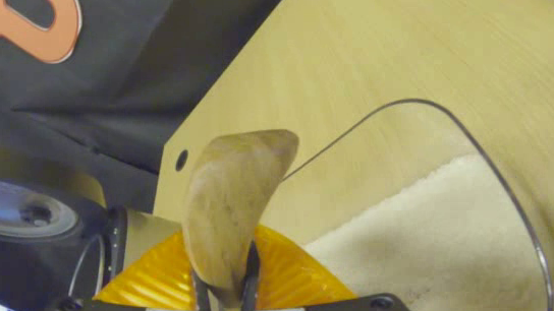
Prompt: Which object has the greater depth, the surface at <486, 2> or the surface at <118, 136>? Return JSON.
Response: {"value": "surface at <118, 136>"}

Prompt: Which object has the greater depth, the surface at <166, 9> or the surface at <402, 71>? Return JSON.
Response: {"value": "surface at <166, 9>"}

Prompt: Which object has the greater depth, the surface at <219, 235> or the surface at <278, 112>? Return JSON.
Response: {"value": "surface at <278, 112>"}

